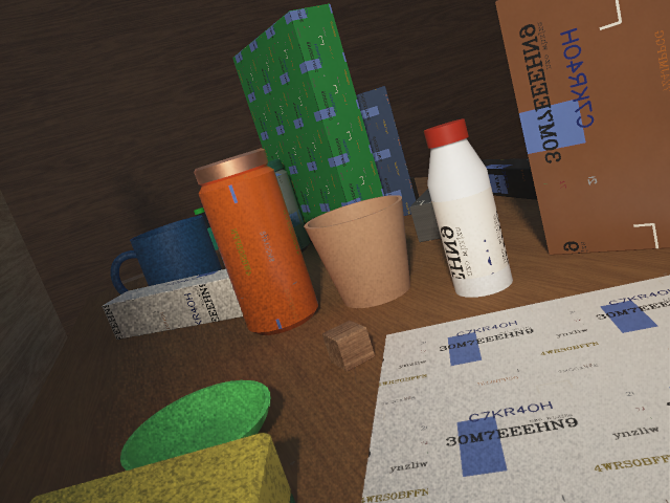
farthest of the box seen at (309, 111) and the cube seen at (349, 345):
The box.
range the box seen at (309, 111) to the cup seen at (364, 249):
283 mm.
the cup seen at (364, 249) distance from viewpoint:
413 mm.
3D dist the cube seen at (349, 345) to the bowl seen at (199, 422):
103 mm.
the bowl seen at (199, 422) observed depth:
316 mm.
the spot at pixel (315, 443) range from camera:
268 mm.
closer: the spot at pixel (366, 435) or the spot at pixel (278, 269):
The spot at pixel (366, 435).
the spot at pixel (475, 271) farther than the spot at pixel (396, 405) by:
102 mm.
